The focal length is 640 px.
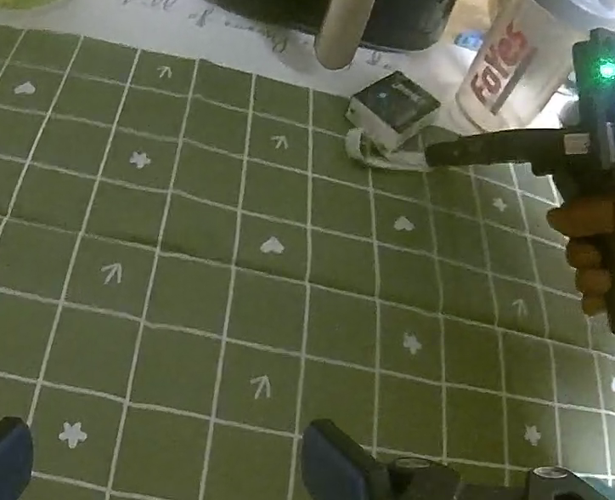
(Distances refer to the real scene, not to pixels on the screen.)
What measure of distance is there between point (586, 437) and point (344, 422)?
18.4cm

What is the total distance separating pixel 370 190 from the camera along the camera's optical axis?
445 millimetres

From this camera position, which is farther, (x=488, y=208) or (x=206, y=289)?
(x=488, y=208)

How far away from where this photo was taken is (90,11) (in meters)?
0.468

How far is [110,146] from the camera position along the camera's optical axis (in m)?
0.392

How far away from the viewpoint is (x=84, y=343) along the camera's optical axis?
31.1cm

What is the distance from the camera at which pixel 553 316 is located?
0.440 m

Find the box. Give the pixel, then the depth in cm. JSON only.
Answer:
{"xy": [394, 108], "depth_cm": 46.5}

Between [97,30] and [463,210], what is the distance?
1.027 feet

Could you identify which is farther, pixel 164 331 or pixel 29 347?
pixel 164 331

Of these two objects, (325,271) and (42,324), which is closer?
(42,324)

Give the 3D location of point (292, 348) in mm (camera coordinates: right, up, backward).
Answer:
(-8, -55, -352)

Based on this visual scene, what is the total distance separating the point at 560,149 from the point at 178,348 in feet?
0.812

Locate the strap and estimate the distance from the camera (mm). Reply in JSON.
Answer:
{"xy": [375, 152], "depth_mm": 463}

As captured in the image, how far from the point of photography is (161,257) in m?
0.357

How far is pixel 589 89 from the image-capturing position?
328mm

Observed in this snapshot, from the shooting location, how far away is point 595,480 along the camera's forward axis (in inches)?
14.61

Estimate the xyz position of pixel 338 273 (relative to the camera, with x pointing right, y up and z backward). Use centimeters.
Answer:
(1.9, -1.4, -39.3)

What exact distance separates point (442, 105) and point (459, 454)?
30.9cm
